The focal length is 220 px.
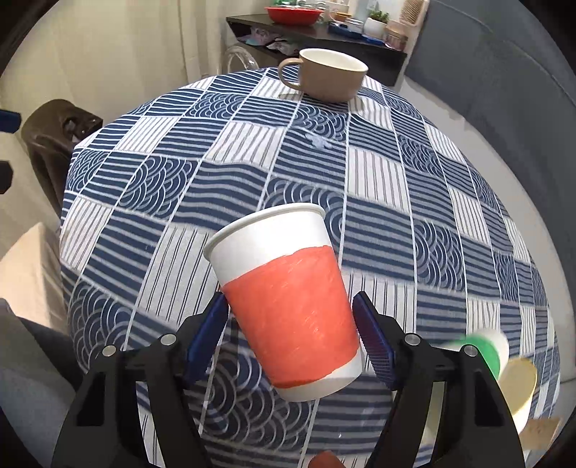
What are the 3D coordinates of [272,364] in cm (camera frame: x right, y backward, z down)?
(-0.7, -8.9, 5.7)

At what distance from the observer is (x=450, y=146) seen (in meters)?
0.284

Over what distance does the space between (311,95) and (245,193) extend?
0.202 m

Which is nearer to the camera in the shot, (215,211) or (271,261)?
(271,261)

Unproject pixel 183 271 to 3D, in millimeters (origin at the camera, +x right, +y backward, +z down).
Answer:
(-78, -151, 24)

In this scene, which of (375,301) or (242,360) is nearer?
(242,360)

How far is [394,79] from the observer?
1.639ft

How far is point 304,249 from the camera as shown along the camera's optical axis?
0.096 metres

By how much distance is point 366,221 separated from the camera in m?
0.188

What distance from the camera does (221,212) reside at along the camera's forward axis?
17.6cm

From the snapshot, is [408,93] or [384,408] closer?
[384,408]

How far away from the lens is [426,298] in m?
0.161

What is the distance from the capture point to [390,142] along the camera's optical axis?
251 mm

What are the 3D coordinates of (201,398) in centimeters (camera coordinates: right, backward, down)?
(-5.8, -11.3, 10.7)

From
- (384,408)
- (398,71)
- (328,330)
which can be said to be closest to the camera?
(328,330)

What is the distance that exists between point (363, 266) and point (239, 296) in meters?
0.110

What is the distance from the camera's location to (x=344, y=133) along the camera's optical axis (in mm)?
242

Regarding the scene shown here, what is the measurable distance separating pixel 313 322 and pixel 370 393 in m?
0.098

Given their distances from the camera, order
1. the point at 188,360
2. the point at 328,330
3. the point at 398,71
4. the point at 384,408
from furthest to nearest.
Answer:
the point at 398,71 > the point at 384,408 > the point at 328,330 > the point at 188,360

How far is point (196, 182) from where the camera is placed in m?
0.188

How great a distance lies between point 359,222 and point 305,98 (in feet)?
0.698

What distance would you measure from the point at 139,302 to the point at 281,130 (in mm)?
224

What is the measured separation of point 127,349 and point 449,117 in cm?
77.6
